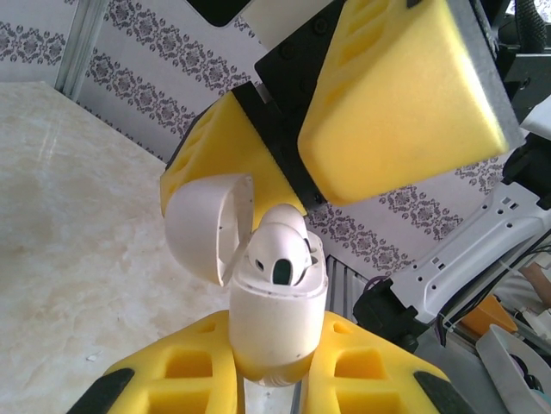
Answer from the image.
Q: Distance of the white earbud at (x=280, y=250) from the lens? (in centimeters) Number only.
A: 6.8
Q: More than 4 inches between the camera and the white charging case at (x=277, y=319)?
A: no
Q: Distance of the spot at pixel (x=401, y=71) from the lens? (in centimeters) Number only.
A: 6.1
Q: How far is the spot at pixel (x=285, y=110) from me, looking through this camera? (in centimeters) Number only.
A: 14.4
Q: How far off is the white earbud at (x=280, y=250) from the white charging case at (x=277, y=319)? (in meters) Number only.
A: 0.013
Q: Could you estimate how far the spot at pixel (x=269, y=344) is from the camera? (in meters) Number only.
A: 0.065
